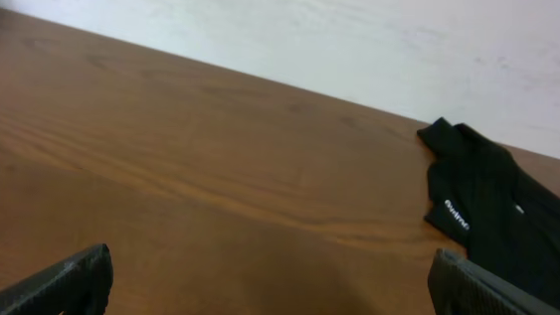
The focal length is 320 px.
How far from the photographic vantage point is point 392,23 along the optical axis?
518mm

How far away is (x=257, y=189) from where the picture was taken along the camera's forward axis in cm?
34.8

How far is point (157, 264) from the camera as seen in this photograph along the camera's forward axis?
0.25 metres

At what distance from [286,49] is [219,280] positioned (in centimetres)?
42.7

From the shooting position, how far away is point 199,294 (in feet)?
0.79

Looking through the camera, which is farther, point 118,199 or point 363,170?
point 363,170

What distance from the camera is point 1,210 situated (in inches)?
9.97

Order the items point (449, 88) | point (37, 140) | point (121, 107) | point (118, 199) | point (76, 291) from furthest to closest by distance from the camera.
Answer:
point (449, 88), point (121, 107), point (37, 140), point (118, 199), point (76, 291)

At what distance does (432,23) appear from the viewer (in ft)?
1.68

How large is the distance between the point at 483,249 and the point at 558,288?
0.223 ft

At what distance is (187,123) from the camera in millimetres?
418

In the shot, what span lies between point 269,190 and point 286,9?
330mm

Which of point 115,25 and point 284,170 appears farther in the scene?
point 115,25

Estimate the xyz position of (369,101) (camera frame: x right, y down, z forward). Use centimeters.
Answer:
(16.5, -10.3, 59.9)

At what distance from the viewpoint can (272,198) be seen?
34.3 cm

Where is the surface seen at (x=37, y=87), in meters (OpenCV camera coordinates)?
(-0.313, -0.090, 0.402)

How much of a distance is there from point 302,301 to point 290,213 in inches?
3.75

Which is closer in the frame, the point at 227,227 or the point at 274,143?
the point at 227,227

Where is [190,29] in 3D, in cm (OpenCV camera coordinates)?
(-16.0, -22.9, 56.7)

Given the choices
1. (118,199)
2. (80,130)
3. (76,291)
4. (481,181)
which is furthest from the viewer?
(481,181)

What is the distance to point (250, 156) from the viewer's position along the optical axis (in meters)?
0.39

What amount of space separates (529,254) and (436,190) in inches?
4.50

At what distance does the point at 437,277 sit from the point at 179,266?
0.21m
